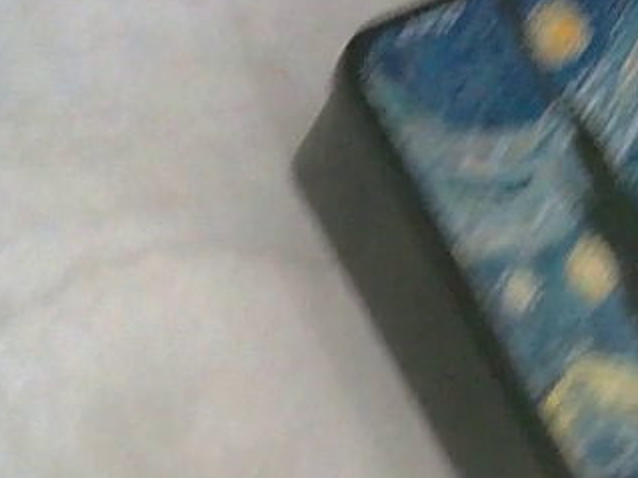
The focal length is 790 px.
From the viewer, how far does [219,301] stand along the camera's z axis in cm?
25.8

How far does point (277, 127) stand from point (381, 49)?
87 mm

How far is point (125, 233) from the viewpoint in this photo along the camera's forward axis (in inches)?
10.08

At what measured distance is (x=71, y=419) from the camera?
241mm

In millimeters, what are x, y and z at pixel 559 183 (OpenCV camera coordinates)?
(61, -14, 196)

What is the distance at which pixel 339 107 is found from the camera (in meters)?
0.201

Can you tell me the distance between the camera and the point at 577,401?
18.5 centimetres

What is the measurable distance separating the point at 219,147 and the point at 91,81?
0.147 feet

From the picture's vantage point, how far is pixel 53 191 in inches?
10.01

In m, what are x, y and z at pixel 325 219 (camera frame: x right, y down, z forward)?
(0.002, -0.006, 0.266)

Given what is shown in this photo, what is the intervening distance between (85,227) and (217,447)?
8.0 centimetres

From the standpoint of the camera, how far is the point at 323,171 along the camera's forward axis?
0.242 m

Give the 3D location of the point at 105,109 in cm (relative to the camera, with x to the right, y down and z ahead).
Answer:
(-6.8, -4.1, 26.3)

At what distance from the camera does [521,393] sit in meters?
0.184

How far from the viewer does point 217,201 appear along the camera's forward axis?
0.264m

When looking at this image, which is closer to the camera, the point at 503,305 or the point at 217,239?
the point at 503,305

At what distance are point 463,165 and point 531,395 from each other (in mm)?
58

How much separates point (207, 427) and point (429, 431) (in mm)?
75

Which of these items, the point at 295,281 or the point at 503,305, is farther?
the point at 295,281

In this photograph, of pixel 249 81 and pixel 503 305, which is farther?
pixel 249 81

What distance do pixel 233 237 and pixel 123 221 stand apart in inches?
1.37
